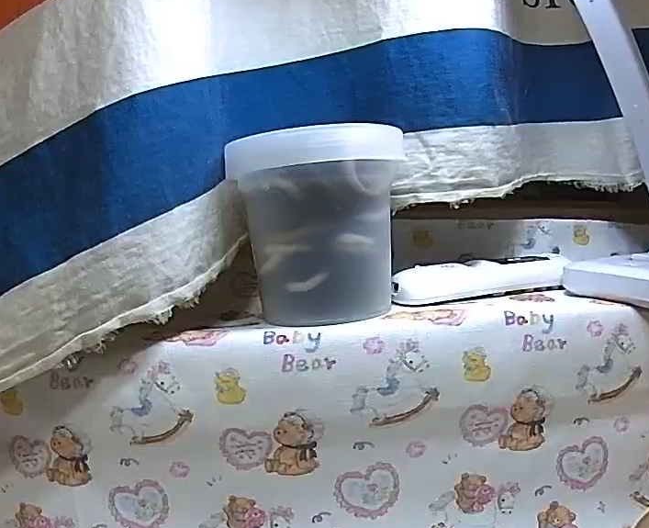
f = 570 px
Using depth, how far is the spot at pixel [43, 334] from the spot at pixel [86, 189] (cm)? 7.3
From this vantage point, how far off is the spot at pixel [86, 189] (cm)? 26.0
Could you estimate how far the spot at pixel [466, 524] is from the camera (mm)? 291
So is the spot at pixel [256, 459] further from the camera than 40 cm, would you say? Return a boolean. false
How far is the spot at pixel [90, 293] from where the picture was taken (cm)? 26.2
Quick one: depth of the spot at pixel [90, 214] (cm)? 26.0
